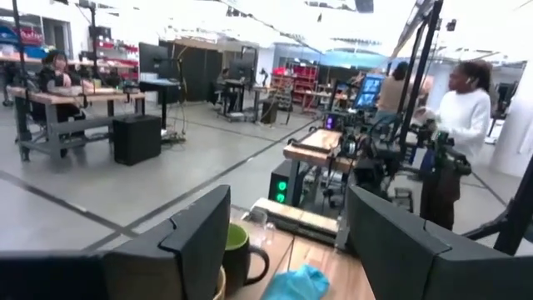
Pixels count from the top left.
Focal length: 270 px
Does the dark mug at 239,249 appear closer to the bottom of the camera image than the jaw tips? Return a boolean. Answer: True
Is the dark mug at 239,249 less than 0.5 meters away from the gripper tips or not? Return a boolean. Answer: True
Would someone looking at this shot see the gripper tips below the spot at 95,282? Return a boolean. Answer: False
